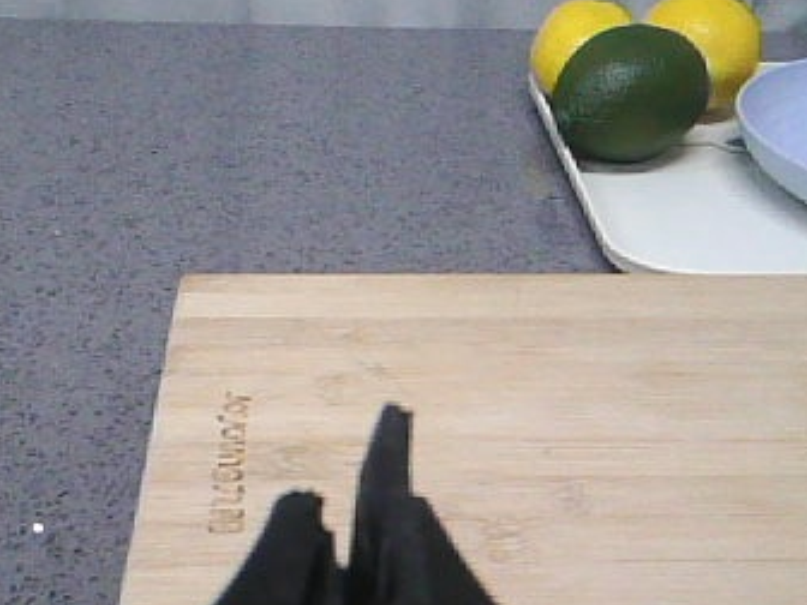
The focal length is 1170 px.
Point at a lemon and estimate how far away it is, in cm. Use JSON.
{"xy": [568, 27], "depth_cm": 64.6}
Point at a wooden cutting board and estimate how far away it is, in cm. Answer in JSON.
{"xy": [685, 471], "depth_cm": 36.3}
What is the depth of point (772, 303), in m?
0.454
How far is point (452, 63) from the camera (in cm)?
74.4
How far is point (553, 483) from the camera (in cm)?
35.5
